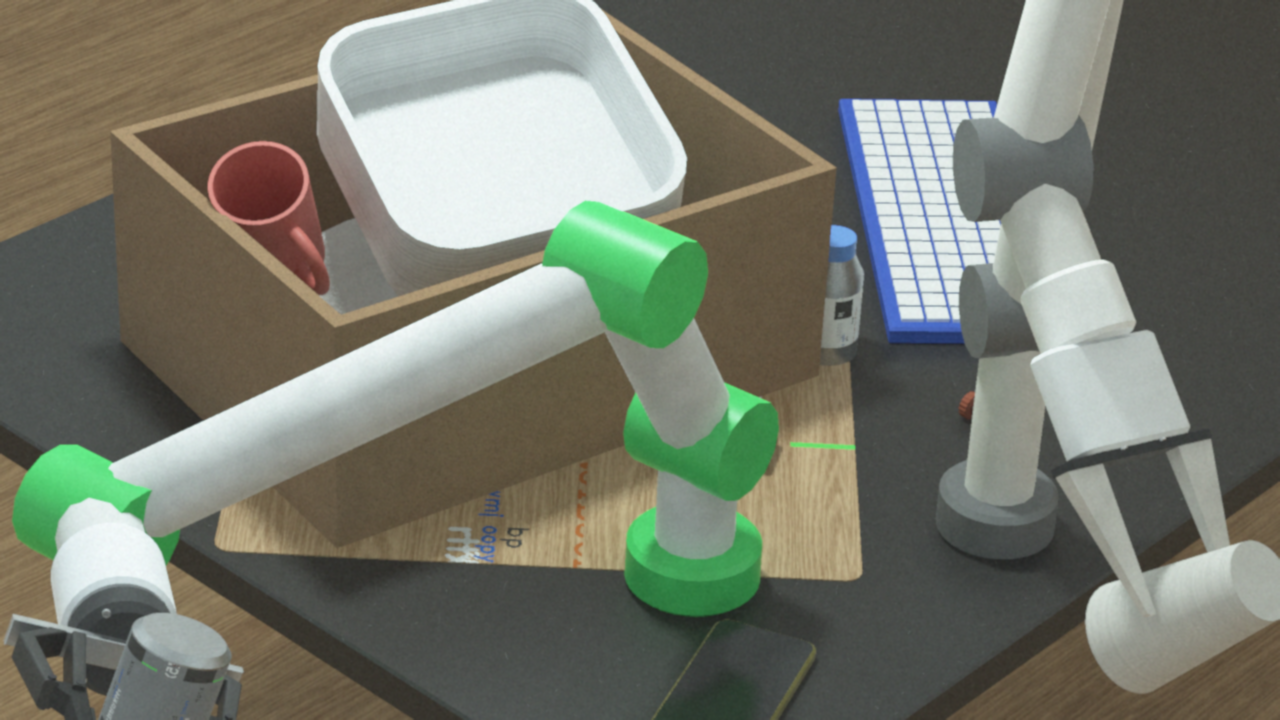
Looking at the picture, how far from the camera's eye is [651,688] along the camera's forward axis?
2.03 m

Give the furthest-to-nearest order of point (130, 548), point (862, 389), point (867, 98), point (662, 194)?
point (867, 98), point (862, 389), point (662, 194), point (130, 548)

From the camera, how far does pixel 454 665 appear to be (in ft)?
6.69

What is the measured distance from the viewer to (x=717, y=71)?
2.74 m

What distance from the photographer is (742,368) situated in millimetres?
2288

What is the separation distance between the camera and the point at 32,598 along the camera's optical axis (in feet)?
10.42

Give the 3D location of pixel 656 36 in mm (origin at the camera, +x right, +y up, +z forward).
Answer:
(14, 276, 2786)

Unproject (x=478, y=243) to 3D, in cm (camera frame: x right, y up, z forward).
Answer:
(-10.6, 7.6, 214.0)

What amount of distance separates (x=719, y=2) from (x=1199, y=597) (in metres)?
1.15

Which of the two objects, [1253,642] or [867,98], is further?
[1253,642]

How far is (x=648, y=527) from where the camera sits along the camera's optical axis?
211.1 centimetres

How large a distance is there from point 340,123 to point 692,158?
292mm

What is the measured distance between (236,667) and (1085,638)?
1.55 m

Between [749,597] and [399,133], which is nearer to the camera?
[749,597]

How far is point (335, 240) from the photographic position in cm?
231.4

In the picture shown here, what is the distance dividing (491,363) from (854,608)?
1.130ft

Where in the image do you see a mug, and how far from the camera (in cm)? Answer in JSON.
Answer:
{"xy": [273, 206], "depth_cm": 224.8}

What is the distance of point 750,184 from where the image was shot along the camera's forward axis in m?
2.32
